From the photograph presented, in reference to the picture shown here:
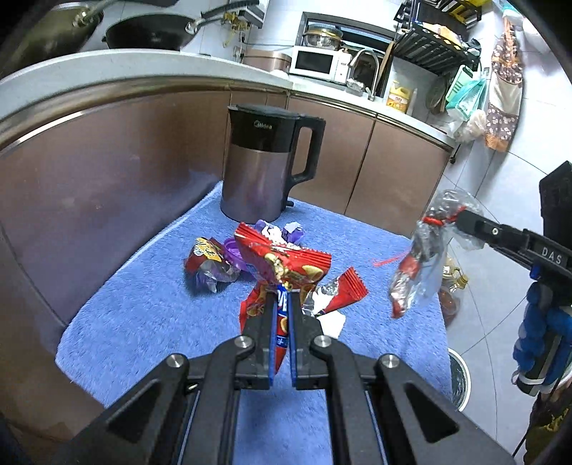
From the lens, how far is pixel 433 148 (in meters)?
0.86

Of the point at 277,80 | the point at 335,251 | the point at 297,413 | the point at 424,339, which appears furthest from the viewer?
the point at 277,80

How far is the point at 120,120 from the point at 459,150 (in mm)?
1242

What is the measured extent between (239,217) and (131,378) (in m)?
0.37

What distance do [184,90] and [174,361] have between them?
0.44m

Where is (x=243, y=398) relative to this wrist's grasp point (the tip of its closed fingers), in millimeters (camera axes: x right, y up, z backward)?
(-46, -147, -73)

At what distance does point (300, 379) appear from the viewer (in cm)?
6.4

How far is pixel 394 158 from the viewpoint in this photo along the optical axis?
965 mm

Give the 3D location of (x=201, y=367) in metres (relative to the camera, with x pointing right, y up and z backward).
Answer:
(-0.030, -0.046, -0.066)

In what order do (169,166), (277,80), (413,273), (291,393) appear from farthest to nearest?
(277,80) → (169,166) → (291,393) → (413,273)

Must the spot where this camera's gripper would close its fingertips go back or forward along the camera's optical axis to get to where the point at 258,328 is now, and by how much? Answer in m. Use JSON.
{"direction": "back", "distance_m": 0.042}

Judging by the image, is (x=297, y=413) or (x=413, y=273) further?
(x=297, y=413)

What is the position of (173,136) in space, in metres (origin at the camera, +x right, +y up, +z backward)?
(-0.210, 0.201, -0.350)

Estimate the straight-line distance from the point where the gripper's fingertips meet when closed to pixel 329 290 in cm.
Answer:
3.2

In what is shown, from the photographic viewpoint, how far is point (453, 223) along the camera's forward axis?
14.5 cm

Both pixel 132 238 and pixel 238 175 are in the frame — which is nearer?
pixel 132 238

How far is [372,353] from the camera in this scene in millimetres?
273

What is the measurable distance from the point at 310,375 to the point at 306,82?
1692 millimetres

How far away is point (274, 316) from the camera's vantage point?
9.7 cm

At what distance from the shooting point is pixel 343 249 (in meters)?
0.46

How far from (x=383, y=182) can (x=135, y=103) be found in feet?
3.69

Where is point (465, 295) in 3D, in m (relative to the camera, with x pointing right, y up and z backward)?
(0.794, -0.237, -0.689)

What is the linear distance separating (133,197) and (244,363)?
356 millimetres

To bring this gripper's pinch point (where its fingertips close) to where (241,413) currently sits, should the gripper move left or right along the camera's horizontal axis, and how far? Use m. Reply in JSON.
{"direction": "left", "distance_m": 0.047}

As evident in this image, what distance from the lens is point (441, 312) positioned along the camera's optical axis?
0.35 m

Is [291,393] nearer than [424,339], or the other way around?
[291,393]

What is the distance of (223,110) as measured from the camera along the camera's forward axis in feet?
1.56
